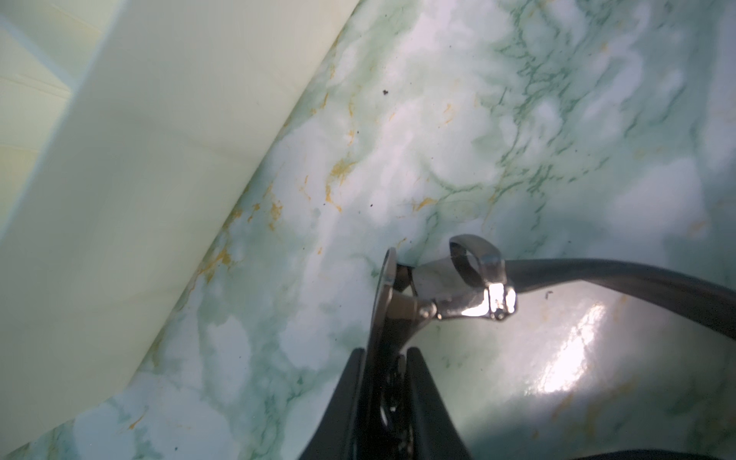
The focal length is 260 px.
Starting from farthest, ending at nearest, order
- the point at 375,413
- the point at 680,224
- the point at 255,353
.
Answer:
1. the point at 255,353
2. the point at 680,224
3. the point at 375,413

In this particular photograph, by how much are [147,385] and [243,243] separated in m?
0.092

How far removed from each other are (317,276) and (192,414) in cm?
9.6

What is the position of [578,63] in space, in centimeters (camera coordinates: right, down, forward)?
(8.2, -5.9, 10.5)

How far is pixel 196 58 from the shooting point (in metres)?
0.077

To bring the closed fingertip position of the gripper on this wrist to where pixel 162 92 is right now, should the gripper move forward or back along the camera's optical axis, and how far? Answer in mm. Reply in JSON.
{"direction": "back", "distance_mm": 21}

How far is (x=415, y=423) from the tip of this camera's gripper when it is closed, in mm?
40

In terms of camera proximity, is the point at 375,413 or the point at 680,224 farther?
the point at 680,224

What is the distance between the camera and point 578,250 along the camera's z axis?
10.3cm

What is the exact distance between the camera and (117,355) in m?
0.119

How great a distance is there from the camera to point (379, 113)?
0.390 feet

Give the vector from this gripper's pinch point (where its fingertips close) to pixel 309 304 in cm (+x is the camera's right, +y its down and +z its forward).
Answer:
(-3.3, -1.2, 2.7)

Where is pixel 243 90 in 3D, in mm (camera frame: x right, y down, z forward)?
(-51, -45, 97)

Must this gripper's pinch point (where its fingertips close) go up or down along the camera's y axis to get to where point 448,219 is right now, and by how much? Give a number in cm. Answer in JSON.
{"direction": "up", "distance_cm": 5.0}

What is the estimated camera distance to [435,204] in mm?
114

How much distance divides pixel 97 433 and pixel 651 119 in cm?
30.2

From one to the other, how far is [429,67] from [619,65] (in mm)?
75

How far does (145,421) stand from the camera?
137 mm

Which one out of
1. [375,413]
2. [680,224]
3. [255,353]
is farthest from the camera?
[255,353]

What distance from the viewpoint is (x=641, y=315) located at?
0.099 metres

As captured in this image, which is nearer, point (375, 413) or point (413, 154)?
point (375, 413)

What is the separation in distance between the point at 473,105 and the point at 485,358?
101mm

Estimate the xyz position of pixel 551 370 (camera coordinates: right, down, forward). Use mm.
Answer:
(70, 58, 104)

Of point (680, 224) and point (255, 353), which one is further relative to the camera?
point (255, 353)

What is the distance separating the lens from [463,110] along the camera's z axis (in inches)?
4.42

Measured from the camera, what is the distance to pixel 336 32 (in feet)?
0.399

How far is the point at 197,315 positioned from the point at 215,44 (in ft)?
0.392
